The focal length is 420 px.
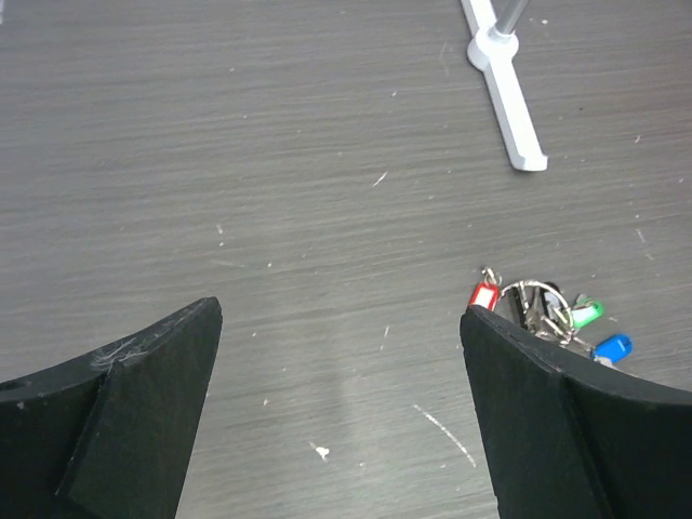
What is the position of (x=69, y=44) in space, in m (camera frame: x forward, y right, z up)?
(0.514, -0.340, 0.266)

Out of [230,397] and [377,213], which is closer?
[230,397]

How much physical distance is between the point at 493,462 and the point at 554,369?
4.7 centimetres

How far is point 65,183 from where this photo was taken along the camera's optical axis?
1.489 feet

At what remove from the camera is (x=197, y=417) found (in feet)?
0.419

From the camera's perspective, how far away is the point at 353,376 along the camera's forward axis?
41.1cm

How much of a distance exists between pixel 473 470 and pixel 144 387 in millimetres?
379

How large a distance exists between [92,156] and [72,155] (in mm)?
21

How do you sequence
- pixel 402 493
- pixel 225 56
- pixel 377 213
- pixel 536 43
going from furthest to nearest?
1. pixel 536 43
2. pixel 225 56
3. pixel 377 213
4. pixel 402 493

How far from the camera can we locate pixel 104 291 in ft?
1.375

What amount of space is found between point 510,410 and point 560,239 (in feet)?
1.409

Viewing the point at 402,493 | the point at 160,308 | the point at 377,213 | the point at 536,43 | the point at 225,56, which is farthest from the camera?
the point at 536,43

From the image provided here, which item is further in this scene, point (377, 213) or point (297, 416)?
point (377, 213)

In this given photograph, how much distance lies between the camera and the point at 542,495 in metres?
0.089

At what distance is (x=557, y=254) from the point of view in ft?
1.549

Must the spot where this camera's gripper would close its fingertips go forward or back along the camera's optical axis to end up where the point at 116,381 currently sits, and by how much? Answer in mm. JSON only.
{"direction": "back", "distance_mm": 67}

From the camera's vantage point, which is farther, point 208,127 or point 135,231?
point 208,127

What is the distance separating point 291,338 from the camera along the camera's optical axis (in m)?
0.418

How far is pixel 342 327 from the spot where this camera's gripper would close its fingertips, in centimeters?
28.1

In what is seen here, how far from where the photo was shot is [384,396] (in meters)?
0.407

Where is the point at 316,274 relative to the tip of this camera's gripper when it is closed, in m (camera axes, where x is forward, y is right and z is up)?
(0.293, -0.029, 0.004)

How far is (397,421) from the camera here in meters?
0.401

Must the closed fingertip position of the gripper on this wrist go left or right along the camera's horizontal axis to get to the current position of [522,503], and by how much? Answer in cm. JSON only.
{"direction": "right", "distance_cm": 4.4}

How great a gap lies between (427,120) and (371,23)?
167 millimetres

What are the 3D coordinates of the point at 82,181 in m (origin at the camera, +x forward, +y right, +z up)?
(0.456, -0.287, 0.087)

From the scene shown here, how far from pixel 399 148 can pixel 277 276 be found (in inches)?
8.27

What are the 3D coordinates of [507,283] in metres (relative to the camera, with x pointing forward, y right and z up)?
(0.456, 0.174, -0.024)
